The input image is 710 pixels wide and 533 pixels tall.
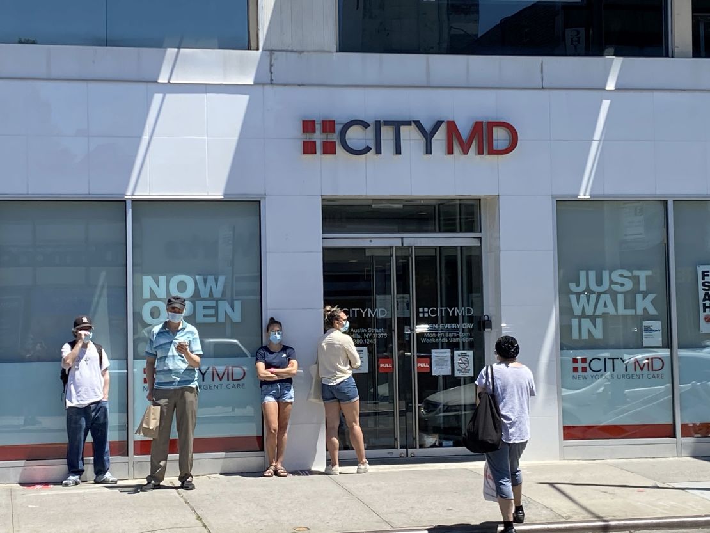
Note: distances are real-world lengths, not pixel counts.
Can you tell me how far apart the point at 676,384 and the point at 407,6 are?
5786mm

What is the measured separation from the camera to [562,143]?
11.5m

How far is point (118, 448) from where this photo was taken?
416 inches

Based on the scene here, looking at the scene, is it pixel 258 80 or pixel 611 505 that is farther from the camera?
pixel 258 80

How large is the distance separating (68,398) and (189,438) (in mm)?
1397

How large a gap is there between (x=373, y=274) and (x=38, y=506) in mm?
4652

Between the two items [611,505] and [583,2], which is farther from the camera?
[583,2]

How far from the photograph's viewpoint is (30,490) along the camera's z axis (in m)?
9.91

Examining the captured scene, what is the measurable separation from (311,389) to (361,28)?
4.42 m

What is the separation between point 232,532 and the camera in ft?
26.5

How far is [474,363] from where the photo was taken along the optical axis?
11695mm

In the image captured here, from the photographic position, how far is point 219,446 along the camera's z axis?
10.8 m

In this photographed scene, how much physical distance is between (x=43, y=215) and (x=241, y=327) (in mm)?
2573

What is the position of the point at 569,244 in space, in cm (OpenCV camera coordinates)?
(267, -27, 1166)

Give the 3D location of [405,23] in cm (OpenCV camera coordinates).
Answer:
(62, -300, 1155)

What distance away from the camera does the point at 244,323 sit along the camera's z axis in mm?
10984

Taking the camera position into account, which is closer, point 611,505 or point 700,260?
point 611,505

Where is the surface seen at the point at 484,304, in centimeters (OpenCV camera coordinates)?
(162, 48, 1170)

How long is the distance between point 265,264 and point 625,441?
4969mm

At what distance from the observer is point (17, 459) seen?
408 inches

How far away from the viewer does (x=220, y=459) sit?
10.8 meters
